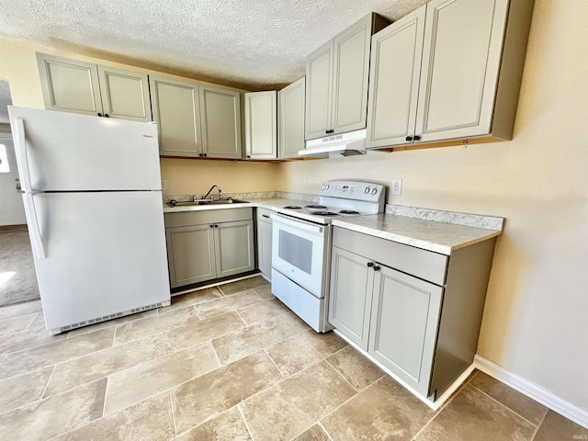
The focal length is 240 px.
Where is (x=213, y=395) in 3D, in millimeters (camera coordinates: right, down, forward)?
(-450, 980, 1360)

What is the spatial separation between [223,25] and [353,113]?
1145 millimetres

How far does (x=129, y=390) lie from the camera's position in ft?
4.53

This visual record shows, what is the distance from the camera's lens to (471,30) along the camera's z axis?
1185mm

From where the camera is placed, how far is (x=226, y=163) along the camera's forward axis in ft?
10.3

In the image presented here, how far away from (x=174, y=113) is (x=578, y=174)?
3.00 metres

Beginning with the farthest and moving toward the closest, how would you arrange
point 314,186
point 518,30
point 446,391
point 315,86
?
point 314,186 > point 315,86 > point 446,391 > point 518,30

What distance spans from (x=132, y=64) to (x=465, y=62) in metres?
2.85

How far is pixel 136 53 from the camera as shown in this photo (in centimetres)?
222

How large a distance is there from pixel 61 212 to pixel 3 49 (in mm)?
1592

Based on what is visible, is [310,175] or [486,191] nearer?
[486,191]

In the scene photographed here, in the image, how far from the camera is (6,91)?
3.07 meters

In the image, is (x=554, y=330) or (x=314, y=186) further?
(x=314, y=186)

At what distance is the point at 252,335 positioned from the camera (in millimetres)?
1879

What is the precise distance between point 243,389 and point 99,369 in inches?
37.1

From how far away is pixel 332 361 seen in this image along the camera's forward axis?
162 cm

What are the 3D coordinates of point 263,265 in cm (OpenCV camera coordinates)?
(-36, 53, 287)

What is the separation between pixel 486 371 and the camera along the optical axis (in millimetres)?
1532

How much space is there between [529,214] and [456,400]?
1091 millimetres

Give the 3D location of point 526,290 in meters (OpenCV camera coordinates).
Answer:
(1.30, 0.39, 1.36)

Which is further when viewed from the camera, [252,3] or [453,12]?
[252,3]

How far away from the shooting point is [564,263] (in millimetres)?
1224

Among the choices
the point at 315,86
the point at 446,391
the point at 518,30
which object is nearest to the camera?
the point at 518,30
